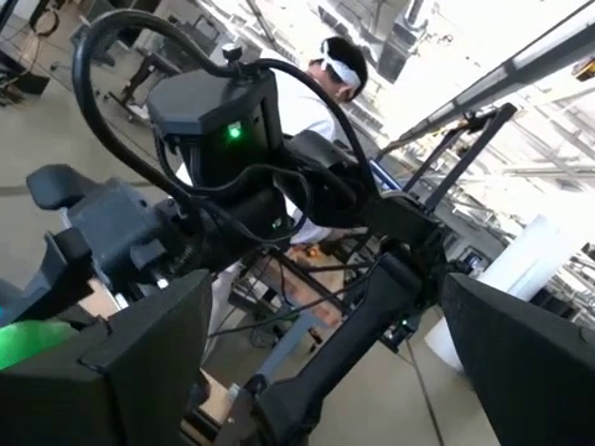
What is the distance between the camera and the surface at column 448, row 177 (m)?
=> That's 1.59 metres.
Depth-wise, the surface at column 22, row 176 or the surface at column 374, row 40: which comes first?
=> It's the surface at column 22, row 176.
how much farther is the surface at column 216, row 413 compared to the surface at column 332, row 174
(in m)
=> Around 0.35 metres deeper.
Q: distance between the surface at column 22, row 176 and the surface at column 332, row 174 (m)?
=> 3.02 metres or so.
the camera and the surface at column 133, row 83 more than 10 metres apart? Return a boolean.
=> false
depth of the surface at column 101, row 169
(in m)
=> I'd estimate 3.59 metres.
